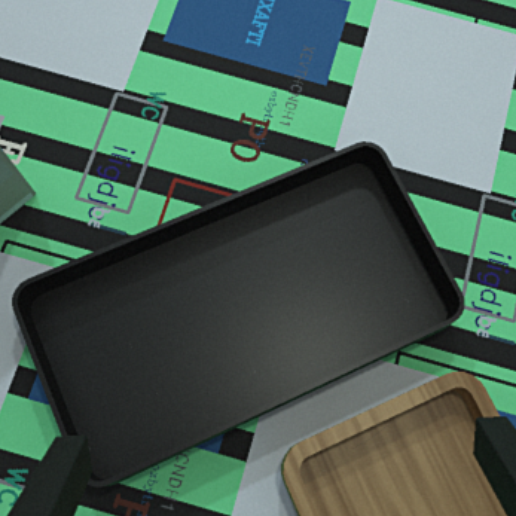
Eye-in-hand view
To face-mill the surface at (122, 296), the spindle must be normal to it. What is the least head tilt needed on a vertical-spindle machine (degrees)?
Roughly 0 degrees

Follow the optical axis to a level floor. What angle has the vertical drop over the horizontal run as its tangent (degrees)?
Roughly 72 degrees

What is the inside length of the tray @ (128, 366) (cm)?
Roughly 15.5 cm

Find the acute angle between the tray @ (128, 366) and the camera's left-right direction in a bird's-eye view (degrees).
Roughly 25 degrees

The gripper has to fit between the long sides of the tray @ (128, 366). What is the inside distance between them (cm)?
Roughly 7.9 cm

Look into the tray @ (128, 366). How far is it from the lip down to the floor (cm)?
Roughly 1.6 cm

